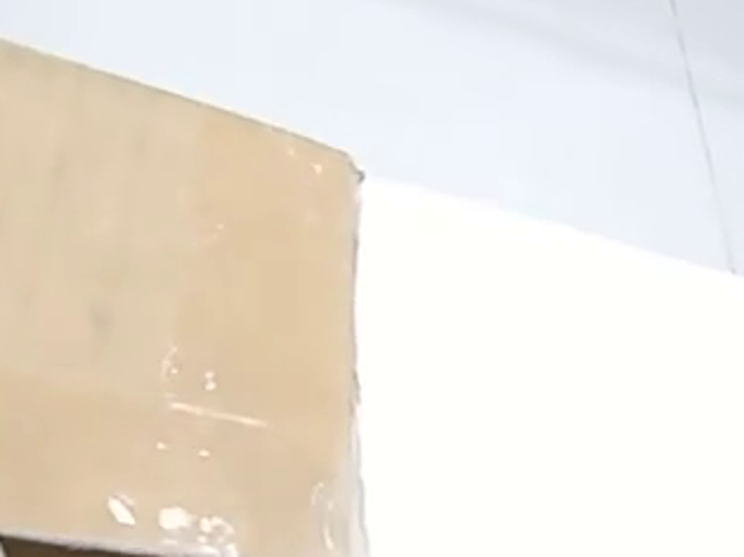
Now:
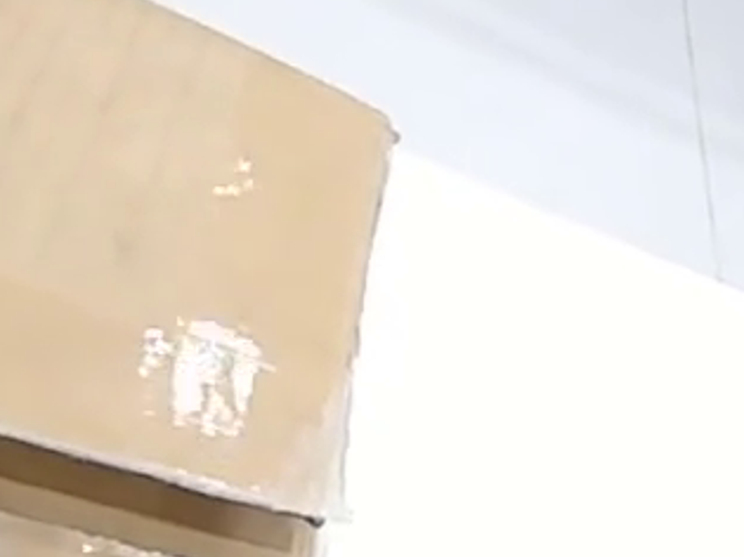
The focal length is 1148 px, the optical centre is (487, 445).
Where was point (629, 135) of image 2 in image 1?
[620, 95]
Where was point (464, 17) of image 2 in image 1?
out of view
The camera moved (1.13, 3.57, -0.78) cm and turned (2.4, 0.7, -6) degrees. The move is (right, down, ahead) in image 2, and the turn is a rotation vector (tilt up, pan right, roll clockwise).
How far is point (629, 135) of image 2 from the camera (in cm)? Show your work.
Match in image 1: (620, 95)
Lens distortion: too large to triangulate
Depth by eye ≈ 158.7 cm
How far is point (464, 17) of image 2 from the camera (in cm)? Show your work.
Match in image 1: out of view, so can't triangulate
Depth by eye ≈ 153.1 cm
